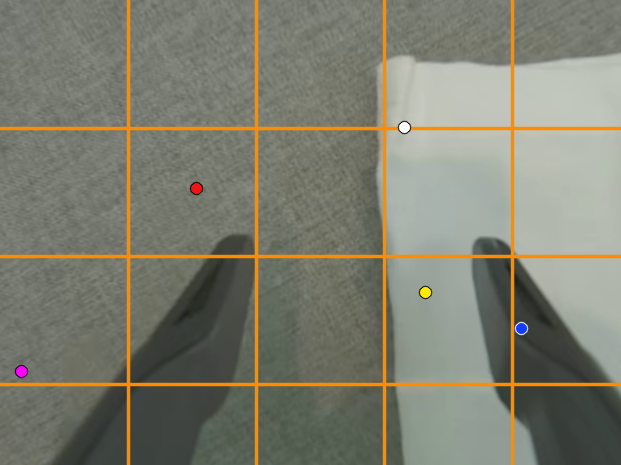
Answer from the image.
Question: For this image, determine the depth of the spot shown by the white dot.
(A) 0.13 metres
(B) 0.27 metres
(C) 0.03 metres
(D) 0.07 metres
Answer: (A)

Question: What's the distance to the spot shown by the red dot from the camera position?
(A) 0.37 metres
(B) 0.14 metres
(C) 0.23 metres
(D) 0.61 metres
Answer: (B)

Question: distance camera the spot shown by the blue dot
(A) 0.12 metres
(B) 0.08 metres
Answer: (B)

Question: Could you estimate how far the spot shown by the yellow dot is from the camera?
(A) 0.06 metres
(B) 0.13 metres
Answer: (B)

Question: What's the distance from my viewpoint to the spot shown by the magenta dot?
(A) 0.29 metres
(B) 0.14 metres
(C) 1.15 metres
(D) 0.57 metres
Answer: (B)

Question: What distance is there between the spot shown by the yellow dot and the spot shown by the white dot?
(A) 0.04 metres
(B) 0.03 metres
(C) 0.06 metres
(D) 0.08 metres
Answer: (A)

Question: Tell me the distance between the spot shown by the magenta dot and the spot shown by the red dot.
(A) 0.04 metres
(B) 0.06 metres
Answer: (B)

